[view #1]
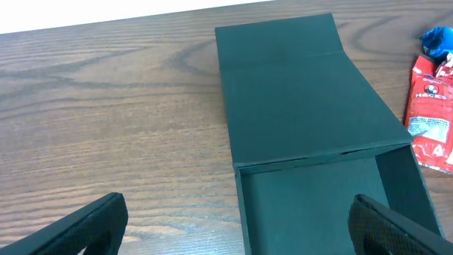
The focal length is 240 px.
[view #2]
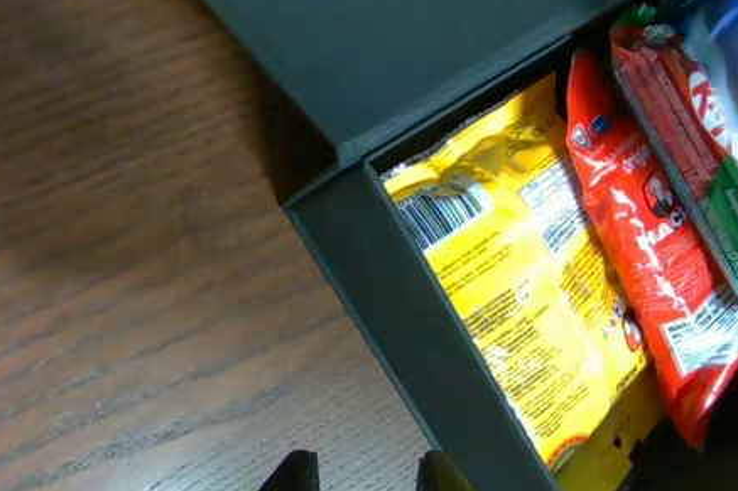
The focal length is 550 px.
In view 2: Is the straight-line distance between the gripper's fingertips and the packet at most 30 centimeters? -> Yes.
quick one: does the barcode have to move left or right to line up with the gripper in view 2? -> Left.
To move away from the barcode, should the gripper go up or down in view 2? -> Down.
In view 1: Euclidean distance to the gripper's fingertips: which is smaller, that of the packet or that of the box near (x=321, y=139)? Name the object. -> The box.
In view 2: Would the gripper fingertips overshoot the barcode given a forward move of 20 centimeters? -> Yes.
